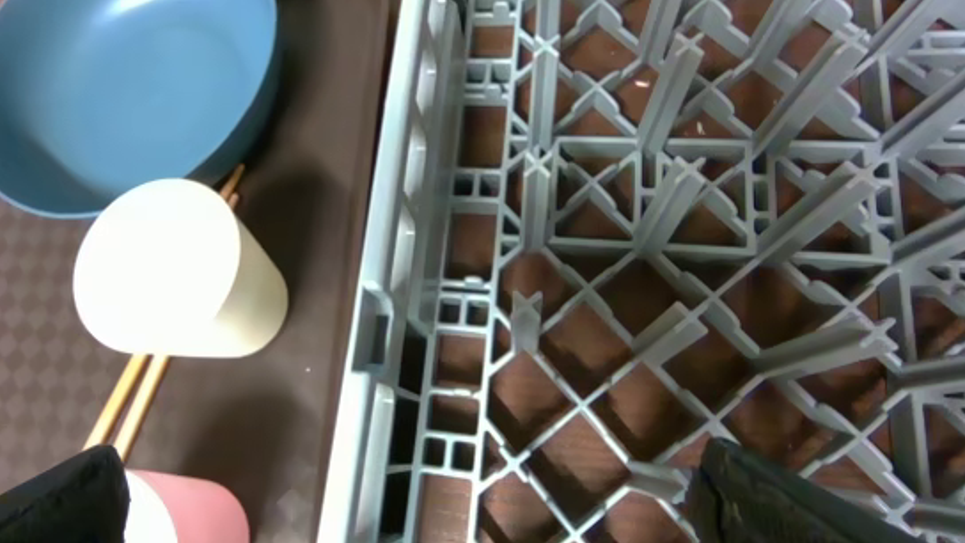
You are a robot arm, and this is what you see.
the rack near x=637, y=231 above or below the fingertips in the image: above
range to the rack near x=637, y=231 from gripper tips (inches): 8.2
